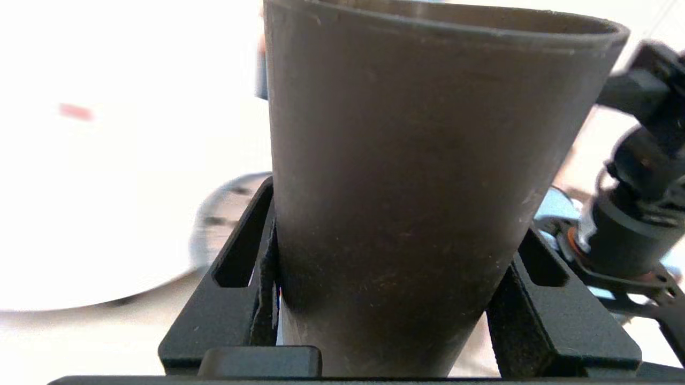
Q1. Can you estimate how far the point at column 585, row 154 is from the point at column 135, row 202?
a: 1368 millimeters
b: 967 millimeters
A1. a

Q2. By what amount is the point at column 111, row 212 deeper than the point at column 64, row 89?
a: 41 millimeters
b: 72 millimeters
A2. a

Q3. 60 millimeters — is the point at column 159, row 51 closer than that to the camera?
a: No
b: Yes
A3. a

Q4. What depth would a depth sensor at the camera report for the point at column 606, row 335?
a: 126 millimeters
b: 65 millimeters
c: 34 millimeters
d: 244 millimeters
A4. b

